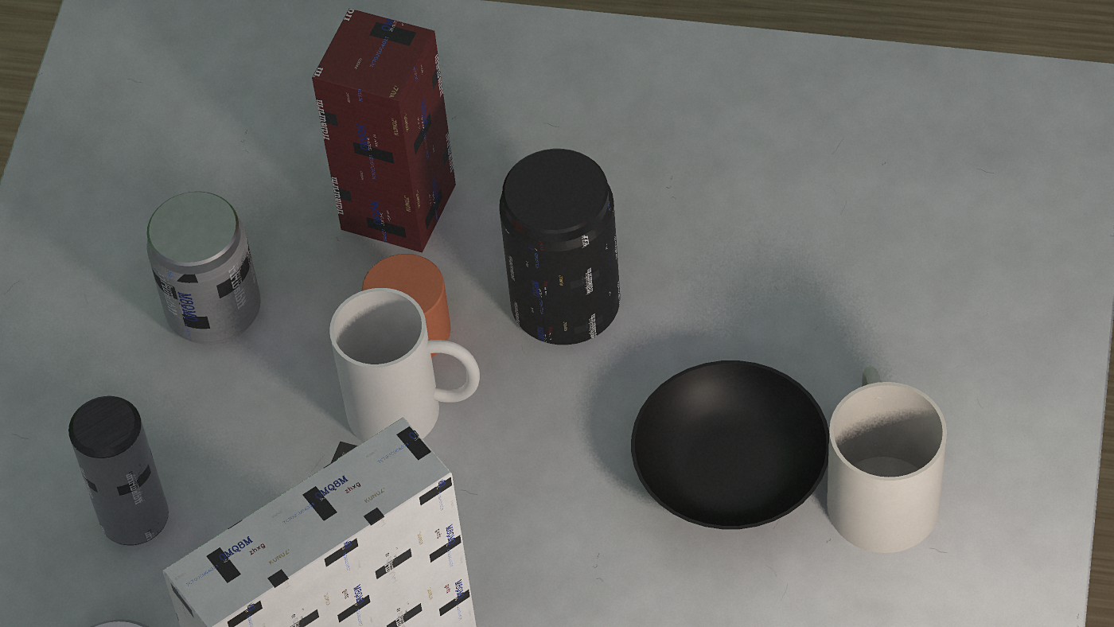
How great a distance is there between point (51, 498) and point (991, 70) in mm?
841

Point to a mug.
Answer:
[886, 448]

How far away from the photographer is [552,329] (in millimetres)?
2397

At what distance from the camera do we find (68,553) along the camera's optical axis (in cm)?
233.7

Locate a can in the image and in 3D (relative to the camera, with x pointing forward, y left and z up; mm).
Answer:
(118, 469), at (2247, 318, -114)

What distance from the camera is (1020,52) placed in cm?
343.6

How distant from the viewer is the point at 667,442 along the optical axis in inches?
92.58

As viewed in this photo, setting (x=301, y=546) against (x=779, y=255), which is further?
(x=779, y=255)

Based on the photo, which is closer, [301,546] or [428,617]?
[301,546]

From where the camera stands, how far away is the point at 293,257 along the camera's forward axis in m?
2.482

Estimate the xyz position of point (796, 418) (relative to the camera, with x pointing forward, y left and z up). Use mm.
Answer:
(2349, -182, -80)

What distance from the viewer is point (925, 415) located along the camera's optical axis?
2.268 m

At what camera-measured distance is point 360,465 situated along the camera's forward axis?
1.994m

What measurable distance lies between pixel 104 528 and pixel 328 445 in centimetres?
18.3

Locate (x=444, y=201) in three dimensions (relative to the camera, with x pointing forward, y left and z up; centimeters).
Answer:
(249.6, 9.1, 9.0)

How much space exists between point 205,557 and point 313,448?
422 millimetres

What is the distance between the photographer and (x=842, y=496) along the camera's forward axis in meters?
2.263

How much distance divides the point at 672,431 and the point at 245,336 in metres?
0.352
